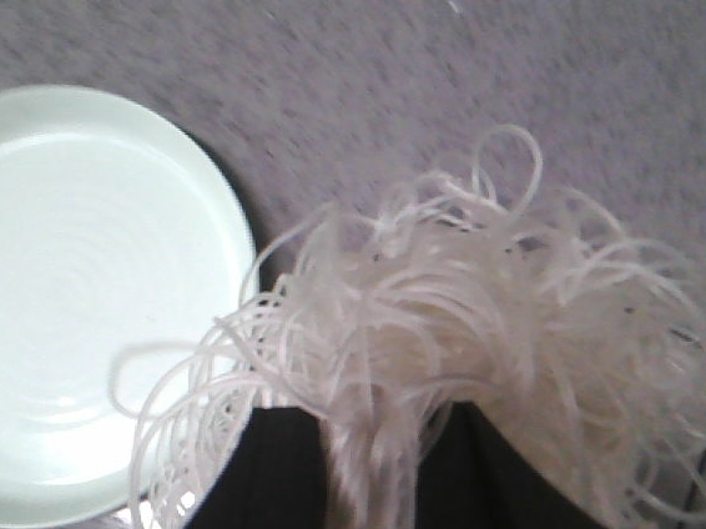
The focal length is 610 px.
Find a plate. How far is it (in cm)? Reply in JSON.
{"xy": [102, 237], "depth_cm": 27.9}
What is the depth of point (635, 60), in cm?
30.1
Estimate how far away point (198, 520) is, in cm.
8.1
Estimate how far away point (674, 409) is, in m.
0.242
